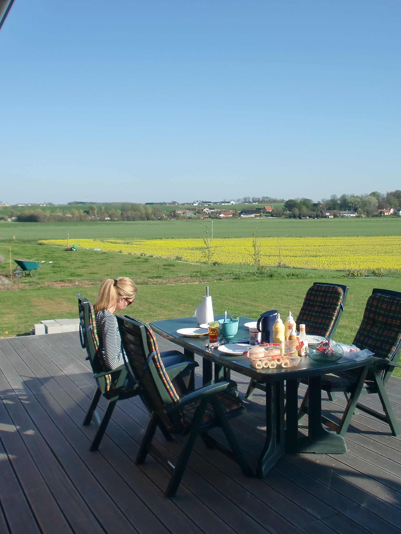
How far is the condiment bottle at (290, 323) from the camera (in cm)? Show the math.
Opposite edges: (289, 311), (289, 339)
Actual span: about 19.0 cm
Span in the image = 339 - 311 = 28 px
Focal length: about 530 px
Depth = focal length * actual span / span in the image = 530 * 19.0 / 28 = 359.6 cm
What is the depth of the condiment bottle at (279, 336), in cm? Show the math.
Opposite edges: (279, 313), (282, 353)
Actual span: about 27.3 cm
Span in the image = sqrt((282 - 279)^2 + (353 - 313)^2) = 40 px
Depth = focal length * actual span / span in the image = 530 * 27.3 / 40 = 361.7 cm
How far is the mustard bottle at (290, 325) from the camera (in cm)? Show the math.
Opposite edges: (289, 311), (289, 339)
Actual span: about 19.2 cm
Span in the image = 339 - 311 = 28 px
Depth = focal length * actual span / span in the image = 530 * 19.2 / 28 = 363.4 cm
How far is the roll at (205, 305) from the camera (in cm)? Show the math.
Opposite edges: (206, 286), (210, 322)
Actual span: about 31.6 cm
Span in the image = sqrt((210 - 206)^2 + (322 - 286)^2) = 36 px
Depth = focal length * actual span / span in the image = 530 * 31.6 / 36 = 465.2 cm
